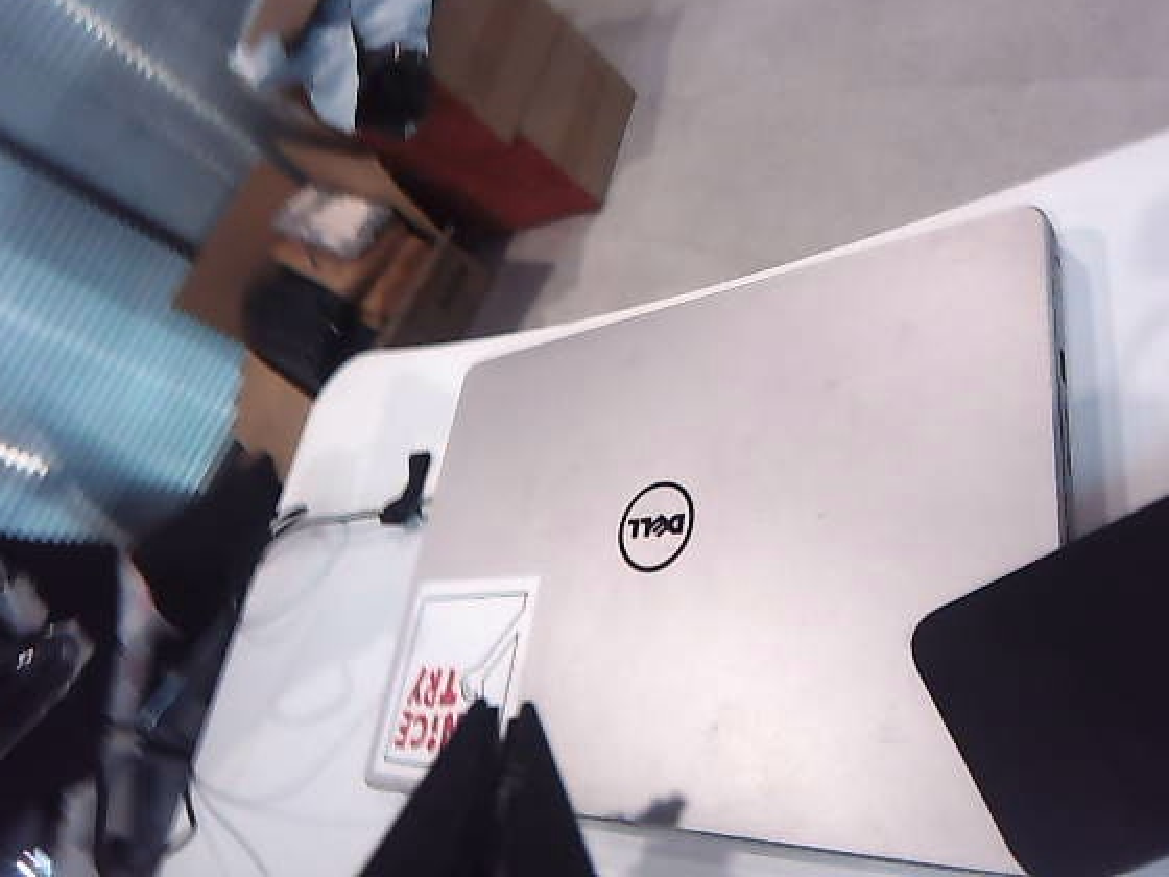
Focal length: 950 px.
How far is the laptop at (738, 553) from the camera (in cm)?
38.3
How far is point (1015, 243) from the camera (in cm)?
35.1
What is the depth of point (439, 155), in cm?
178.7
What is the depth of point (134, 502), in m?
2.250
